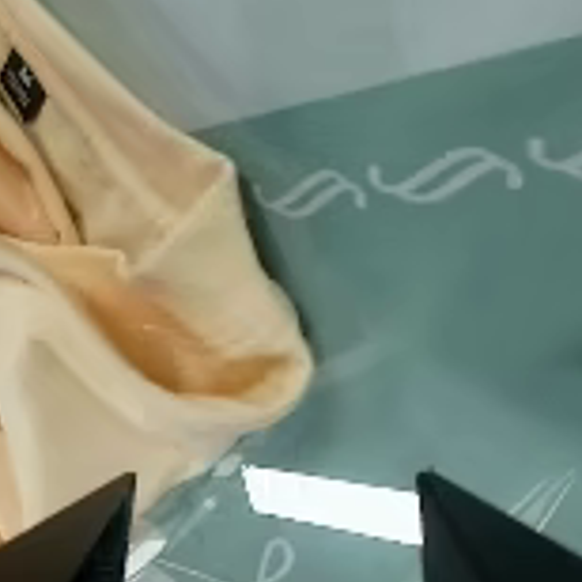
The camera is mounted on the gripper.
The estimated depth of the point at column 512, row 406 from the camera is 18.1 centimeters.
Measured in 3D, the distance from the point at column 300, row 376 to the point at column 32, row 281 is 7.7 centimeters.
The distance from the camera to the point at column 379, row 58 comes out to 17.5 centimeters.
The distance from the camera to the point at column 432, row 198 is 17.9 centimeters.
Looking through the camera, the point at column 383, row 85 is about 17.7 centimeters away.
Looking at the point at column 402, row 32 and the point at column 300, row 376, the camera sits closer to the point at column 402, row 32.
